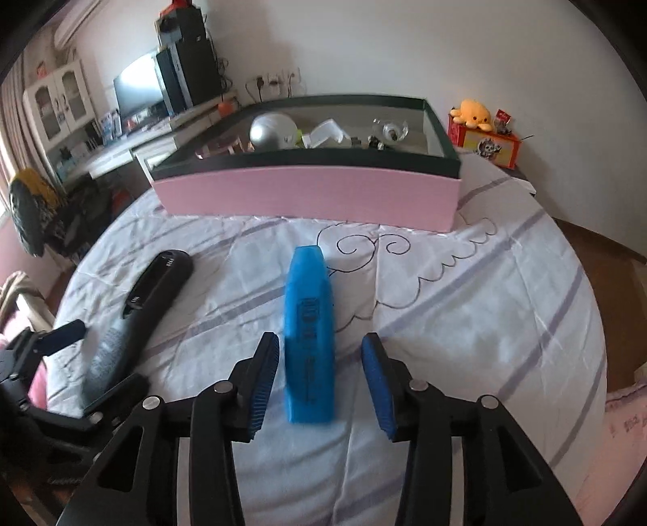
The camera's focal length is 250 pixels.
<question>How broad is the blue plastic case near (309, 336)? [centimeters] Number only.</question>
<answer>2.5</answer>
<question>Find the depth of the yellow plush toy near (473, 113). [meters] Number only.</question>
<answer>0.711</answer>
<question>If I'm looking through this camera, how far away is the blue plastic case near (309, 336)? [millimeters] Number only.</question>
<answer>115</answer>
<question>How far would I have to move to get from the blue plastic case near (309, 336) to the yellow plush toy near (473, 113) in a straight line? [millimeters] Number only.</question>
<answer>1125</answer>
